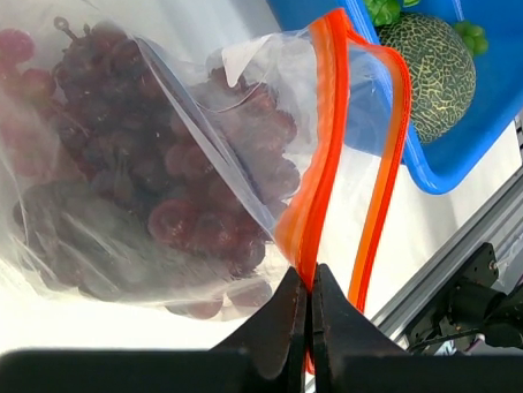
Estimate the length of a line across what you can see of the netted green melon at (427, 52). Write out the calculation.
Actual span ≈ 9.9 cm
Edges: (412, 13), (455, 122)
Span in the image = √((455 − 412)² + (122 − 13)²) = 117 px
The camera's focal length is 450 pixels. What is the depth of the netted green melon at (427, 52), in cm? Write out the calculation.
Depth = focal length × actual span ÷ span in the image = 450 × 9.9 ÷ 117 = 38.1 cm
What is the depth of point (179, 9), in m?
0.342
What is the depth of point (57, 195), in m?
0.277
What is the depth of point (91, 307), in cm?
33.6
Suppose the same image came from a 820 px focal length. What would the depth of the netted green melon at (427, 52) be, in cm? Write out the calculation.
Depth = focal length × actual span ÷ span in the image = 820 × 9.9 ÷ 117 = 69.4 cm
